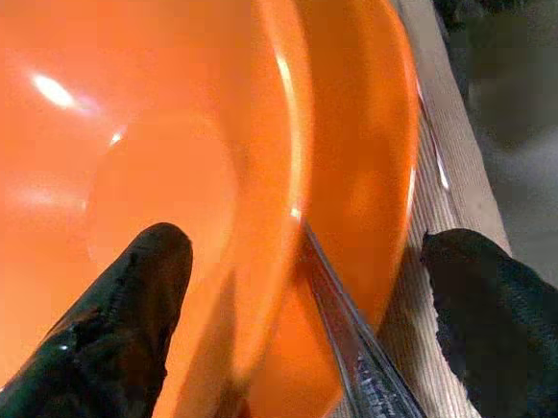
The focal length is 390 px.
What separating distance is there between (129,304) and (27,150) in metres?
0.155

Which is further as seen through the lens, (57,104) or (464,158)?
(57,104)

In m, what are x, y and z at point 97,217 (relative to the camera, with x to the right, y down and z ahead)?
(-0.087, 0.004, 0.185)

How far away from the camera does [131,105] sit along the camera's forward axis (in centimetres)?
17.7

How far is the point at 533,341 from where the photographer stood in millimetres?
61

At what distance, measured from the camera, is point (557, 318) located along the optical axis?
0.062m

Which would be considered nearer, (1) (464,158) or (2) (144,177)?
(1) (464,158)

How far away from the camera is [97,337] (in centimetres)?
6.2

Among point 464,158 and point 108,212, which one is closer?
point 464,158

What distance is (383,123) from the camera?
0.409ft

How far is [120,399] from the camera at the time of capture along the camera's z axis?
6.4cm

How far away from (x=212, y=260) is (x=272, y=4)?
0.310ft

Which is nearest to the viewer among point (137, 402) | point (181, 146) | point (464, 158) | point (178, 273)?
point (137, 402)

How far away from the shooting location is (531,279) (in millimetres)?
70

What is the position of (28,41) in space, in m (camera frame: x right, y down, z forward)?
(-0.110, -0.073, 0.170)

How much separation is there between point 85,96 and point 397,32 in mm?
138

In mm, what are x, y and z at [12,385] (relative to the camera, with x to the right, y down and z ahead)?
(-38, 25, 55)

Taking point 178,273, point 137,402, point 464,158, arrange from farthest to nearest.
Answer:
point 464,158
point 178,273
point 137,402

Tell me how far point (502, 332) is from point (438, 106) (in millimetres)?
84

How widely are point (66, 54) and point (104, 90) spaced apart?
0.020 metres

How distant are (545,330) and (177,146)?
14.4 cm

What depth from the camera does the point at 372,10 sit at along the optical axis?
0.134 meters

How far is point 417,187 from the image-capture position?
121 millimetres
